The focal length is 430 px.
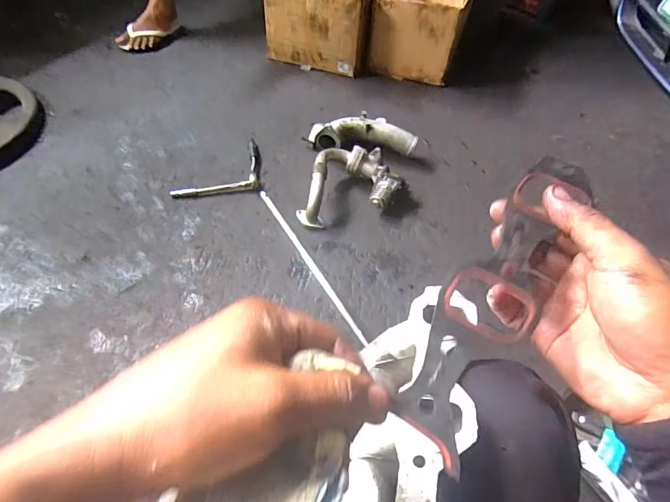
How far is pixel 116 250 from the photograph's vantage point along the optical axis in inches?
38.99

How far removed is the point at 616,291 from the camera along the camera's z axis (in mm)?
242

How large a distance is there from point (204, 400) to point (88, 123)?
4.393 ft

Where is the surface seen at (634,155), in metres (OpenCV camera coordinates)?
(0.993, -0.316, 1.443)

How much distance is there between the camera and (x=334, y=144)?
1178 millimetres

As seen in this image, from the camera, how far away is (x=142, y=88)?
4.640 ft

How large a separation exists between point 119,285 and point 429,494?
2.774 ft

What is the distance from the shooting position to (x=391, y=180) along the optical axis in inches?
43.05

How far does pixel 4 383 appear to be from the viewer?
2.591 ft

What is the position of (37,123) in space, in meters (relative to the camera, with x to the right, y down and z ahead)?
(-0.860, -0.370, 1.239)

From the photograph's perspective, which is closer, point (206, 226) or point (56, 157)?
point (206, 226)

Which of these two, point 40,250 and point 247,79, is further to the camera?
point 247,79

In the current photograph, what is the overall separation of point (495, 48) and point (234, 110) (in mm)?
955

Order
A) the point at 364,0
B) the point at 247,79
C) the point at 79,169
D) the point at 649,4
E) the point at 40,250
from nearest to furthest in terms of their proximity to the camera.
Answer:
1. the point at 649,4
2. the point at 40,250
3. the point at 79,169
4. the point at 364,0
5. the point at 247,79

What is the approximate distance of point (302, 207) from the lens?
3.613 ft

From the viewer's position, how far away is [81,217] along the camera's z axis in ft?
3.48

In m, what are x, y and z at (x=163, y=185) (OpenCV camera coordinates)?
(-0.450, -0.173, 1.130)

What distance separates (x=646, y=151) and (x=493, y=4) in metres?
0.71

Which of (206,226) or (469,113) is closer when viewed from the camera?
(206,226)

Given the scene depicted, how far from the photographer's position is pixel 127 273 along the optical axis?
951 millimetres

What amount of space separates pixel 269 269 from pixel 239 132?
532mm

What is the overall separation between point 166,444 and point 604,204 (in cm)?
144.1

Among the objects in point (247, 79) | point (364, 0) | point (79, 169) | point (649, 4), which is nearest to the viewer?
point (649, 4)
